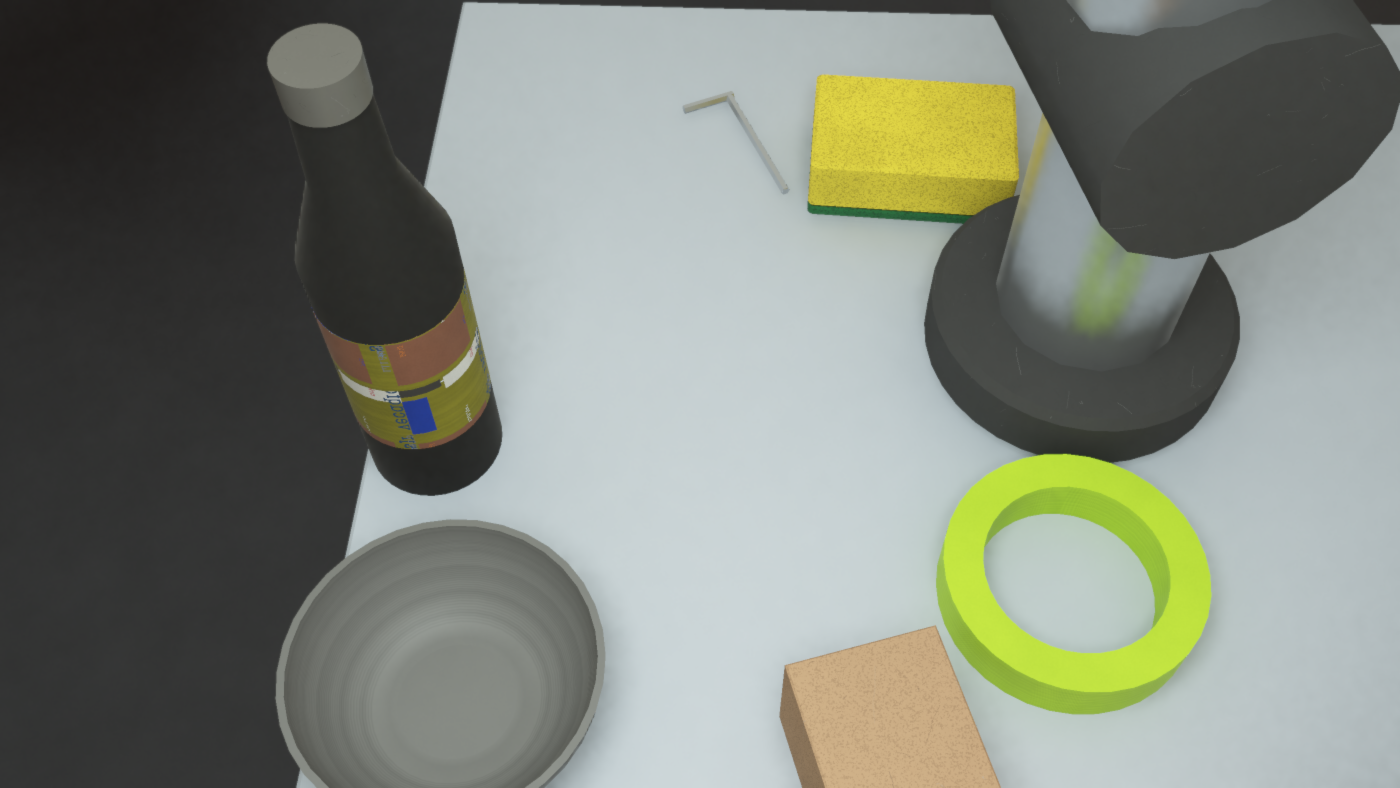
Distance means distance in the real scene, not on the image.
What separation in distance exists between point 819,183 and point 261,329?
1035mm

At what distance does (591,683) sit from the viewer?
0.530m

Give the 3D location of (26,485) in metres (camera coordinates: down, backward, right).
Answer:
(0.096, -1.442, -0.709)

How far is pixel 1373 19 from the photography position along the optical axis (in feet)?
5.979

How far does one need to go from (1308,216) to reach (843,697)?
1.253ft

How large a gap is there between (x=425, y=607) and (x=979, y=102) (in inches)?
14.56

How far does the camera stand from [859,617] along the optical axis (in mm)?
577

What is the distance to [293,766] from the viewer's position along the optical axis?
4.171 feet

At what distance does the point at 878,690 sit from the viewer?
0.502 m

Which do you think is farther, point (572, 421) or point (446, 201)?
point (446, 201)

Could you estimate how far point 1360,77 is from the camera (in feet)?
1.470

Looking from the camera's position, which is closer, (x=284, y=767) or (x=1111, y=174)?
(x=1111, y=174)

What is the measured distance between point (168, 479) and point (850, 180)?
3.329 ft

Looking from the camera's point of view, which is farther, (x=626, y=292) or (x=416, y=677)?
(x=626, y=292)

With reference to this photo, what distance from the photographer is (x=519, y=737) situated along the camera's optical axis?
0.545 meters

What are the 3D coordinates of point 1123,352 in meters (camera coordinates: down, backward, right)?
(-0.018, -0.594, 0.184)

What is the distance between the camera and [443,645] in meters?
0.568

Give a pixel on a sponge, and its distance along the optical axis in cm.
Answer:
(911, 148), 67.7 cm
